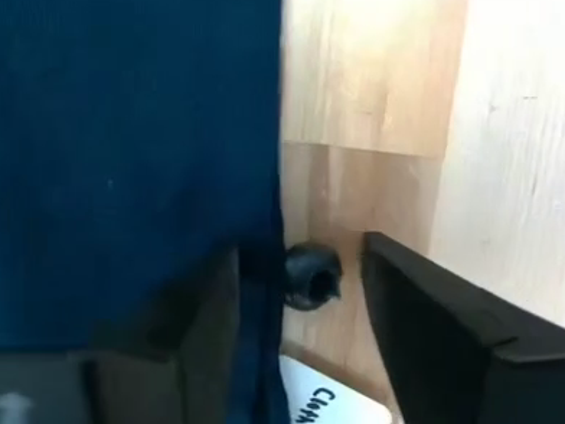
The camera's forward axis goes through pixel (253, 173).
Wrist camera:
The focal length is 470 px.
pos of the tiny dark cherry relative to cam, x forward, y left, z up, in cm 10.4, -1.3, -2.3
